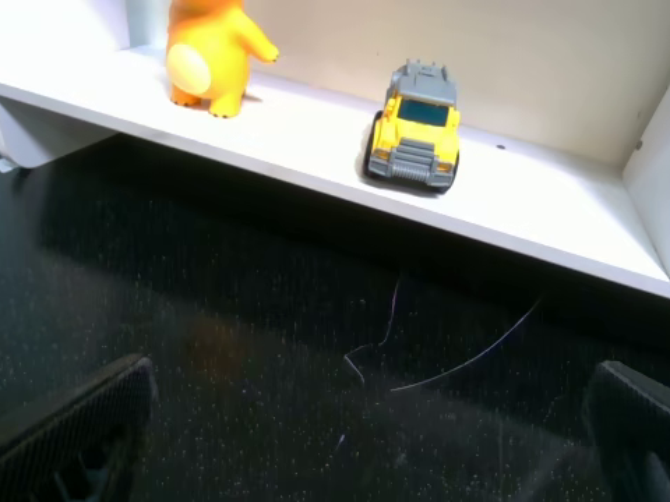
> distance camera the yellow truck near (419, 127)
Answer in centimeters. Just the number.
29.0
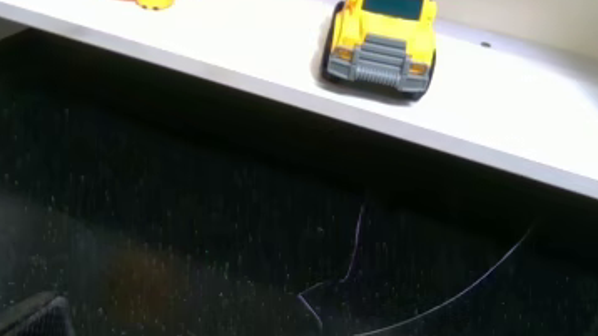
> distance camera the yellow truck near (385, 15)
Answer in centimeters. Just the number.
29.4
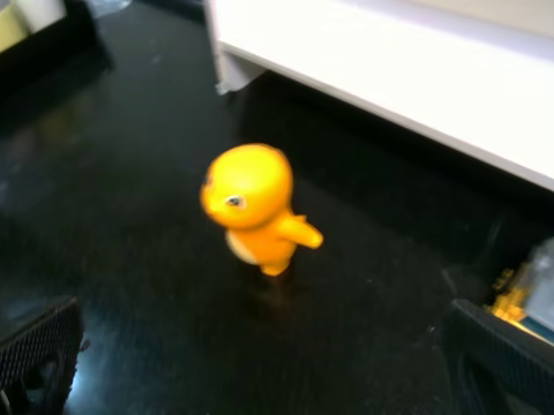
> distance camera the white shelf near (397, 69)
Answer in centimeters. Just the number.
40.2
